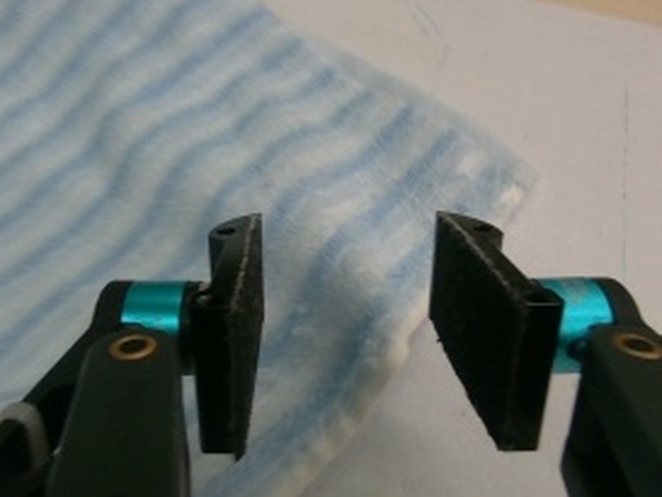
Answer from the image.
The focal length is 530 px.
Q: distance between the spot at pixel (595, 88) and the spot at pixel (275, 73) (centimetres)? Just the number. 12.5
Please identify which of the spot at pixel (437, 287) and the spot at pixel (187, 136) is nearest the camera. spot at pixel (437, 287)
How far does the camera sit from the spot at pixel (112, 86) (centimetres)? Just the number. 19.5
